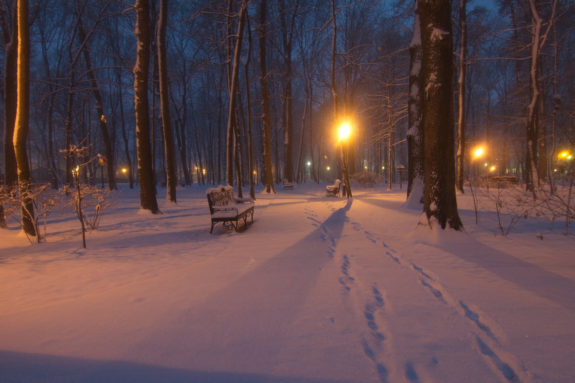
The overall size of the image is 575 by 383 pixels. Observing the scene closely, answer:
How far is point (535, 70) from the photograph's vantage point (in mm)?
11812

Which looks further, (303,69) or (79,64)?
(303,69)

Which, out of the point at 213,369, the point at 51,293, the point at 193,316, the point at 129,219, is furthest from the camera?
the point at 129,219

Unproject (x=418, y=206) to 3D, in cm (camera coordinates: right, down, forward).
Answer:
(448, 50, 916)

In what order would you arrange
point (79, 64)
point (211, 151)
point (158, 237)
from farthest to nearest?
point (211, 151) → point (79, 64) → point (158, 237)

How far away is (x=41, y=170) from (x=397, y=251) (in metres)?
40.8

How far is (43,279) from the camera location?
3.86m

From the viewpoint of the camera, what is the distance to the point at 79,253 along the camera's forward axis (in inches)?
207

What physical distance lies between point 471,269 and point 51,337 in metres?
4.95

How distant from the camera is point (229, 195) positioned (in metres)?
9.06

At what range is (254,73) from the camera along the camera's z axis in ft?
71.4

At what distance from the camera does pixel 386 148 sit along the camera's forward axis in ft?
127

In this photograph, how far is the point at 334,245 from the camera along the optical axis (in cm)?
545

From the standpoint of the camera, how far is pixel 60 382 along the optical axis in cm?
188

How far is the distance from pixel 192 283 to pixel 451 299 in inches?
125

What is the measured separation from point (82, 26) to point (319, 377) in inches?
683

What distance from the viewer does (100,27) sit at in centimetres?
1870

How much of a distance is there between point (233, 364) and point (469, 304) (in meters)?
2.50

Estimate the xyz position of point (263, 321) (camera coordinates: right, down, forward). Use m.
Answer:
(-0.23, 1.26, 2.60)

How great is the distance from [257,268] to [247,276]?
36cm

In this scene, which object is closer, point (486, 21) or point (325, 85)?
point (486, 21)

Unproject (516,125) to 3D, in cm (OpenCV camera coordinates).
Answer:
(2498, -725, 2917)
